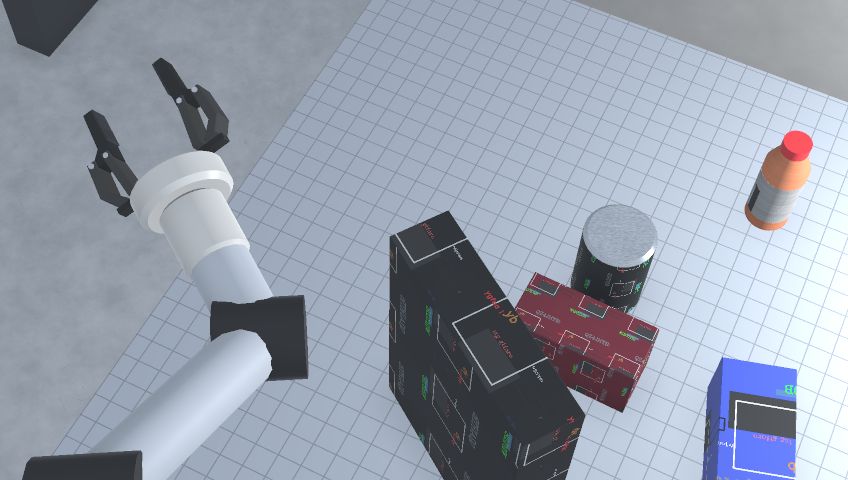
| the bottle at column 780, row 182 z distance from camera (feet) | 4 |
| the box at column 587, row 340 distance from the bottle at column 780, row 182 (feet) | 1 |
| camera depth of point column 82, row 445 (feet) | 4 |
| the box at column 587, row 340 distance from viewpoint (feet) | 4 |
